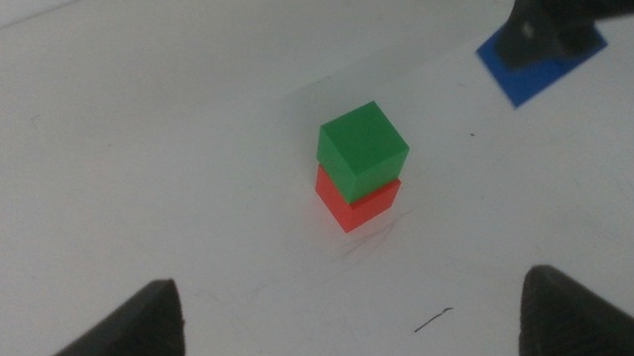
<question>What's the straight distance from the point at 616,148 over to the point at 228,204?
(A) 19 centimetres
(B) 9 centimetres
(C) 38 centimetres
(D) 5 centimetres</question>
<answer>(C)</answer>
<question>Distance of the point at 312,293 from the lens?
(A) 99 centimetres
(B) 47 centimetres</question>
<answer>(B)</answer>
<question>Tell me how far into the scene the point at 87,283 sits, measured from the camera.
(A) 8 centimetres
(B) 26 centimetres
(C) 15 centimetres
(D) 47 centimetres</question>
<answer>(D)</answer>
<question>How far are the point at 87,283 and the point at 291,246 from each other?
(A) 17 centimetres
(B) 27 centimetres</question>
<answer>(A)</answer>
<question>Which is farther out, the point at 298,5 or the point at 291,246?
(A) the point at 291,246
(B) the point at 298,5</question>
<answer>(B)</answer>
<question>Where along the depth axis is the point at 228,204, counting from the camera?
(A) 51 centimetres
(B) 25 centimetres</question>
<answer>(A)</answer>
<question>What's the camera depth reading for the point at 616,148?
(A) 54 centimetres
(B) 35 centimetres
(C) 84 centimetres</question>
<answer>(A)</answer>
